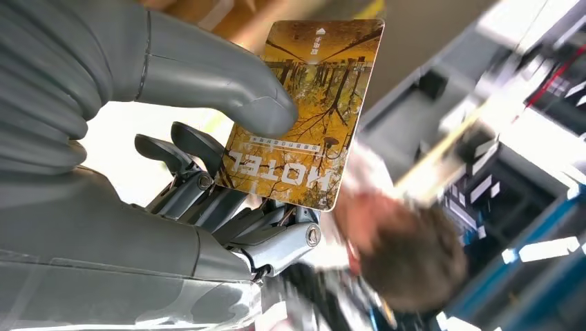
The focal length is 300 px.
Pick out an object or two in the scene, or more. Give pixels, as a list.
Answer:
- card [312, 103]

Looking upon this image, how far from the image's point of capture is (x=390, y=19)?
355mm
